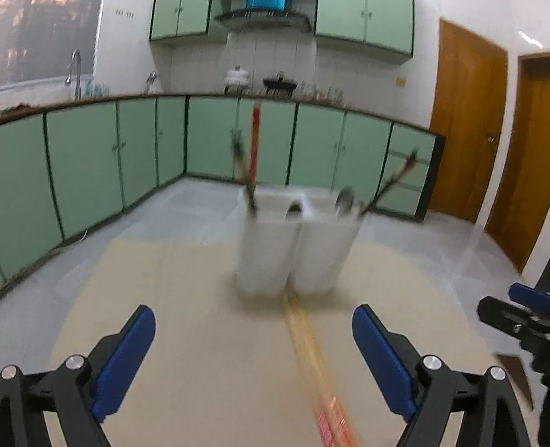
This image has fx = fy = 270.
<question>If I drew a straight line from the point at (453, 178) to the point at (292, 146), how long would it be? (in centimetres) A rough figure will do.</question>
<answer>~174 centimeters.</answer>
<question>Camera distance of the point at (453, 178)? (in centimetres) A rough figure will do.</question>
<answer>~227 centimeters.</answer>
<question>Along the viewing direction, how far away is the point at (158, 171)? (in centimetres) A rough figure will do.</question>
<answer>~187 centimeters.</answer>
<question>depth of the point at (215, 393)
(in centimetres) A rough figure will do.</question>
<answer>~20 centimeters.</answer>
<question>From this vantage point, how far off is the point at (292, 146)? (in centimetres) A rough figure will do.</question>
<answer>~202 centimeters.</answer>
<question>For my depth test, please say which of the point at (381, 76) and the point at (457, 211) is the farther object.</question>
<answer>The point at (457, 211).</answer>
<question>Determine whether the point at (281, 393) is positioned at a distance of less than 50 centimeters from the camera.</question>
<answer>Yep.</answer>
